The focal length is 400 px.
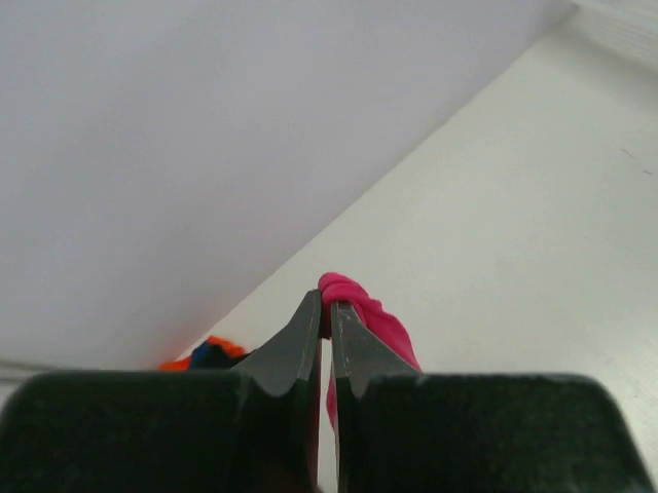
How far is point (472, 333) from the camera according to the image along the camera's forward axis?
557mm

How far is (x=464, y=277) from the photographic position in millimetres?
591

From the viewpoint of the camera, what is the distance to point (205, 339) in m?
0.776

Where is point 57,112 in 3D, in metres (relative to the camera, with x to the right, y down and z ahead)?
(-0.278, -0.142, 0.404)

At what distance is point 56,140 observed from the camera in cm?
42.0

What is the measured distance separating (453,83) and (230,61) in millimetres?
375

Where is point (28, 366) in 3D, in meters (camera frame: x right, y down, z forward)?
(-0.456, 0.170, 0.599)

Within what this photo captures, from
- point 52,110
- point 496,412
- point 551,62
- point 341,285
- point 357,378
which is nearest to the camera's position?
point 496,412

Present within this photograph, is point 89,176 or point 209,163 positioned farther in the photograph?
point 209,163

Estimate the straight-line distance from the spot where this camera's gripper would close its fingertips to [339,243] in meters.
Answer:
0.564

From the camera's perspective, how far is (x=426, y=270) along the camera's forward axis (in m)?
0.622

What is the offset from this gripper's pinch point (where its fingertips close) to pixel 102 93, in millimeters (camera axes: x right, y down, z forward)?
(-235, -182, 263)

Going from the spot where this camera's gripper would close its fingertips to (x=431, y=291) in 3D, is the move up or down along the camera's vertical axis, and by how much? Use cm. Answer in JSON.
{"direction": "down", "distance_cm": 4.0}

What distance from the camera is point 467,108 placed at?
0.694m

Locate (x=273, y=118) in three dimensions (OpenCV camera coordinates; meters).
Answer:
(-0.076, -0.178, 0.533)

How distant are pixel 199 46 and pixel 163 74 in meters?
0.049

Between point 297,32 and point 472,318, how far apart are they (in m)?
0.434

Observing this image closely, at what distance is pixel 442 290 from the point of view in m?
0.599

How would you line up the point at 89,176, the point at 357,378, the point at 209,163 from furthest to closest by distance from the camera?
the point at 209,163 > the point at 89,176 > the point at 357,378

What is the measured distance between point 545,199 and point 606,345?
213mm

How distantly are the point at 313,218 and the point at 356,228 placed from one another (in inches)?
3.06

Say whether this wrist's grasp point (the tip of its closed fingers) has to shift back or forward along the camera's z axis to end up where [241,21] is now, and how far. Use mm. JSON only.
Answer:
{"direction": "forward", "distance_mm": 282}

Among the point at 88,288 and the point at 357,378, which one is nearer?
the point at 357,378

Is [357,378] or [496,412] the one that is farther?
[357,378]

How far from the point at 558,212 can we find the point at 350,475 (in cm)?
59.4

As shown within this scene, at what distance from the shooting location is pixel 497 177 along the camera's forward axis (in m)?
0.624

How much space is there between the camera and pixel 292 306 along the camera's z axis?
2.330ft
